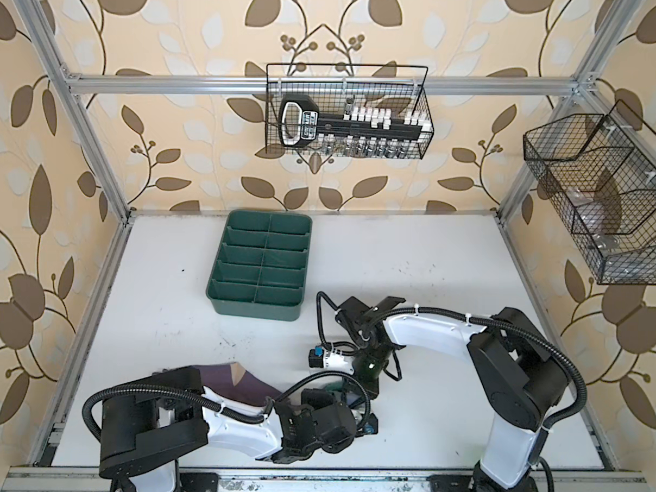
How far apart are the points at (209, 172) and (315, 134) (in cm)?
39.4
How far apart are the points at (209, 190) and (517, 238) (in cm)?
94.4
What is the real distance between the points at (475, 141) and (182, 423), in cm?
100.2
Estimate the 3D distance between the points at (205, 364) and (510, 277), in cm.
83.5
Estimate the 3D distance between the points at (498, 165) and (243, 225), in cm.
73.6
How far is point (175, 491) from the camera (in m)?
0.632
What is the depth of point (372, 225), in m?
1.213
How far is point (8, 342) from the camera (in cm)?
77.1
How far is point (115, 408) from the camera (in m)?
0.468
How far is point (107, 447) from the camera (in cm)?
44.3
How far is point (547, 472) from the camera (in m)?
0.705
